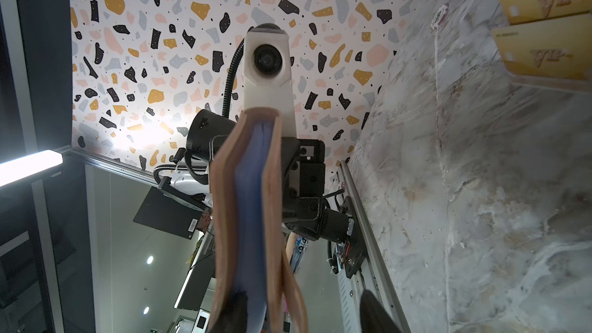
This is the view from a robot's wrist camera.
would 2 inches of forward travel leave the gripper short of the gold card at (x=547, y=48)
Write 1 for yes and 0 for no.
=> 1
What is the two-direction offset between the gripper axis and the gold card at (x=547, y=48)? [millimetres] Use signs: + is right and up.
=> (+186, +92)
